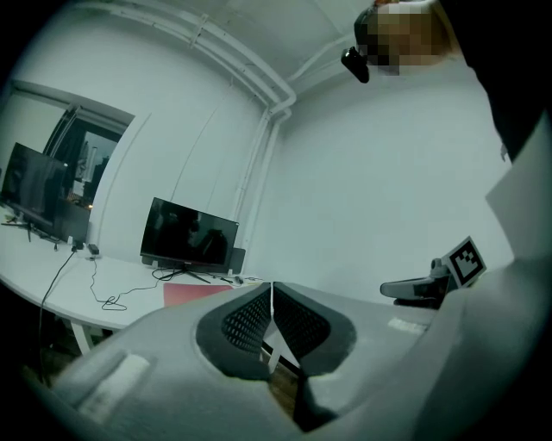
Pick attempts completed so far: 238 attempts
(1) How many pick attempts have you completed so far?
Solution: 238 attempts
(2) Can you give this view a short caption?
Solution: A gripper's view of an office desk
(3) What is the depth value of the spot near (196, 293) (m)? Round it. Format: JSON
Solution: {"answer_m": 0.62}
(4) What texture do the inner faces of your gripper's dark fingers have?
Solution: They are covered in a grid of small bumps or holes.
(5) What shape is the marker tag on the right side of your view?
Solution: Square
(6) Measure how far the point at (168, 126) and the spot near (196, 293) are from each other. Answer in m. Round it. Format: JSON
Solution: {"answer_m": 1.30}
(7) What's the distance to the point at (192, 203) from the camera position (m)? Round it. Format: JSON
Solution: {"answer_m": 0.99}
